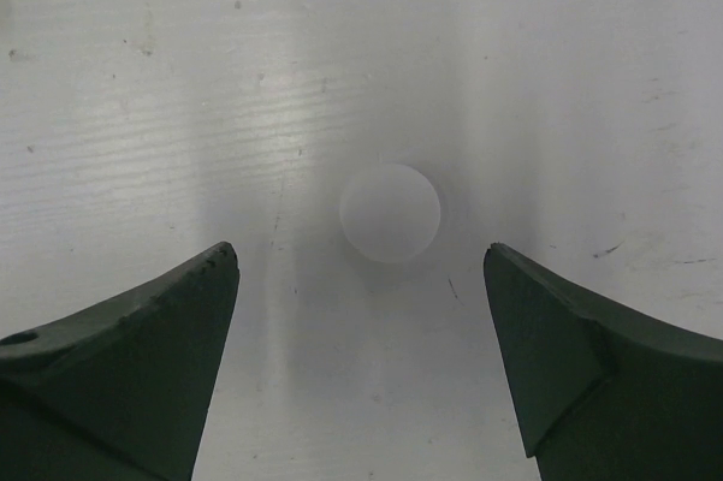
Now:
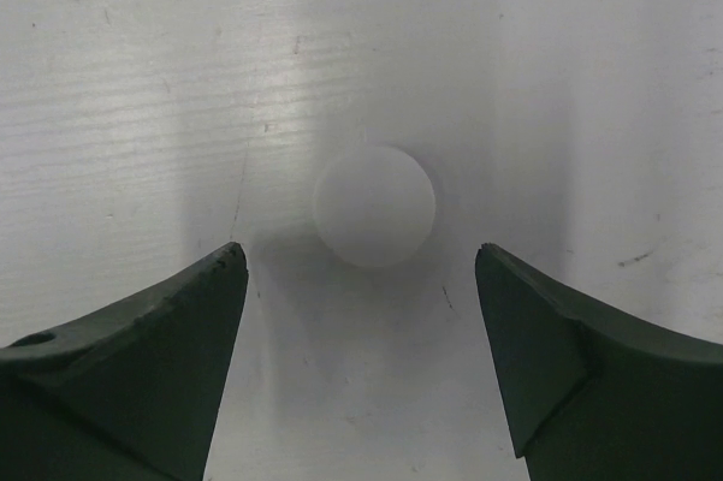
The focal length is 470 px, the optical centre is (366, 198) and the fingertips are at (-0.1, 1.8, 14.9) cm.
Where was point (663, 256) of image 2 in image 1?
[629, 248]
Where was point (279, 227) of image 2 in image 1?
[312, 234]
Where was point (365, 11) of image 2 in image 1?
[377, 57]
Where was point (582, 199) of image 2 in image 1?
[559, 202]
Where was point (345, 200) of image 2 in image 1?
[366, 209]
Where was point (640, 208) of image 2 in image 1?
[608, 209]
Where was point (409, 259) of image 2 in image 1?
[420, 256]
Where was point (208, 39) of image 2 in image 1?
[253, 82]
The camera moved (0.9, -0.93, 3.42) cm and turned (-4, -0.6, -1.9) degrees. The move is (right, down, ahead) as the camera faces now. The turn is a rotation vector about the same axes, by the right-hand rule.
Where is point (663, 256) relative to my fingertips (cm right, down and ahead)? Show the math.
Same point in image 1: (629, 248)
Lens distortion: small
Without the rotation = (629, 248) rotated by (4, 0.6, 1.9) degrees = (633, 224)
Shift in y = 224 − 256 = -32 px
Pixels from centre = 224 − 198 = 26 px
Depth = (focal length × move down − pixels from centre × move ahead) ÷ shift = (470 × (-0.93) − 26 × 3.42) ÷ (-32) = (-437.1 − 88.92) ÷ (-32) = -526.02 ÷ (-32) = 16.4 cm
Right of the camera ≈ 10.5 cm
Down from the camera ≈ 2.1 cm
Offset = (right, down, depth) − fingertips = (10.5, 2.1, 16.4) − (-0.1, 1.8, 14.9) = (10.6, 0.3, 1.5) cm
Between the fingers? no
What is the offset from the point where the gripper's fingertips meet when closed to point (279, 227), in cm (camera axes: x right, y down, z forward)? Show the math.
Same point in image 1: (312, 234)
Lens distortion: small
Without the rotation = (312, 234) rotated by (4, 0.6, 1.9) degrees = (317, 199)
Shift in x = 317 − 279 = 38 px
Pixels from centre = 317 − 366 = -49 px
Depth = (focal length × move right − pixels from centre × move ahead) ÷ shift = (470 × 0.9 − (-49) × 3.42) ÷ 38 = (423 − (-167.58)) ÷ 38 = 590.58 ÷ 38 = 15.5 cm
Right of the camera = (x − centre x) × depth ÷ focal length = (279 − 366) × 15.5 ÷ 470 = -2.9 cm
Down from the camera = (y − centre y) × depth ÷ focal length = (227 − 198) × 15.5 ÷ 470 = 1.0 cm
Offset = (right, down, depth) − fingertips = (-2.9, 1.0, 15.5) − (-0.1, 1.8, 14.9) = (-2.8, -0.8, 0.6) cm
Between the fingers? maybe
